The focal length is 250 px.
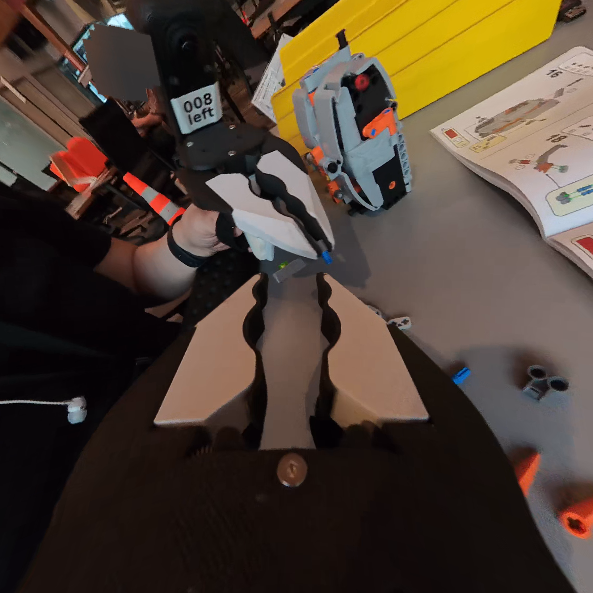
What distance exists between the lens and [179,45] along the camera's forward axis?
154 mm

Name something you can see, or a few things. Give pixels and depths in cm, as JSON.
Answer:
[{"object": "yellow bin", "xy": [417, 48], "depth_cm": 24.8}, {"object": "grey-orange model", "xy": [356, 141], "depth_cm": 18.9}, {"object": "blue pin", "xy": [326, 255], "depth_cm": 15.6}]

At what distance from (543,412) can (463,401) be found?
0.307ft

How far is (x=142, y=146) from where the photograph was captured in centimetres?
210.9

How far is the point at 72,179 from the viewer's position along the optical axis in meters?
2.21

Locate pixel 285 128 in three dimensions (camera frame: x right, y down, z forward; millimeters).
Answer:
(-13, -208, 307)

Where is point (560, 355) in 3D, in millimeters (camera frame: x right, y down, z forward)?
(134, 30, 126)

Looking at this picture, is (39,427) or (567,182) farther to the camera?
(39,427)

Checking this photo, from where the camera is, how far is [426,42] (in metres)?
0.24

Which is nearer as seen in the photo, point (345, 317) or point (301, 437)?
point (345, 317)

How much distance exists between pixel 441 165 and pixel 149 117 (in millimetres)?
3139

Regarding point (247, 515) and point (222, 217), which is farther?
point (222, 217)

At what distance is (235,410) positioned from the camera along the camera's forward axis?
0.07 m

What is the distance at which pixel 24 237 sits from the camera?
247 millimetres

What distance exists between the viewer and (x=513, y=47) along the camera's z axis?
9.90 inches

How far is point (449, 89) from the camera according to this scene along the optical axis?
280mm

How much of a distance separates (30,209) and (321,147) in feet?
1.07

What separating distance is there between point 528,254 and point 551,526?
0.458 ft
